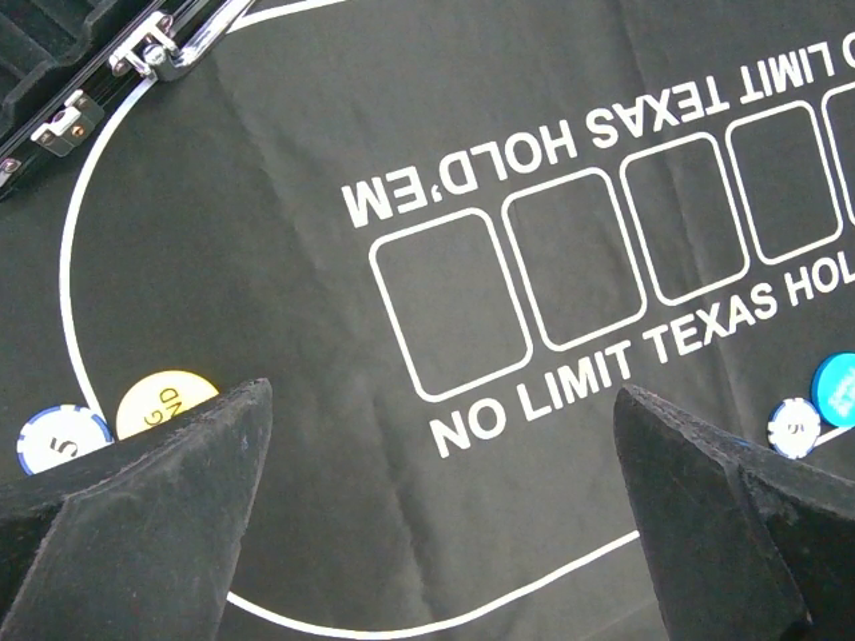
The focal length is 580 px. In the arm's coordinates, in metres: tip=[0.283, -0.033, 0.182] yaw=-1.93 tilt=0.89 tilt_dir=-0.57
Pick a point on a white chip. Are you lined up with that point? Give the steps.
White chip: at (795, 419)
Where the gripper would land, going straight down: (363, 355)
Offset right in the image ≈ 0.281 m
Offset up in the image ≈ -0.045 m
Image right, in the arm's axes = (cos(yaw), sin(yaw)) = (cos(-1.93), sin(-1.93)) = (-0.352, -0.936)
Image up, in the arm's axes = (-sin(yaw), cos(yaw)) = (0.936, -0.352)
Move = offset right × image right + offset up × image up = 0.281 × (-0.352, -0.936) + (-0.045) × (0.936, -0.352) = (-0.141, -0.247) m
Target = tip + move = (0.283, -0.033) + (-0.141, -0.247) = (0.142, -0.280) m
Distance to move = √((-0.141)² + (-0.247)²) = 0.284 m
Lined up (within 0.02 m)? 0.284 ≥ 0.02, so no
